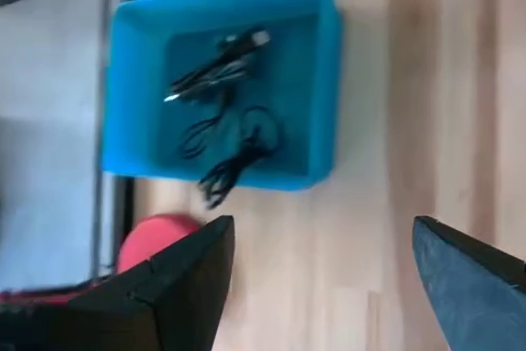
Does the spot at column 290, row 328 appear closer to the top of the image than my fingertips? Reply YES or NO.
NO
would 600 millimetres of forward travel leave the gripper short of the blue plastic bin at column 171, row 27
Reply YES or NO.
NO
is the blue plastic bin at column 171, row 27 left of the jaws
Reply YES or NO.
YES
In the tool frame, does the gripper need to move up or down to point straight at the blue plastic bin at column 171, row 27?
up
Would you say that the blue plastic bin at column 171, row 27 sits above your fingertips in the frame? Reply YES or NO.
YES
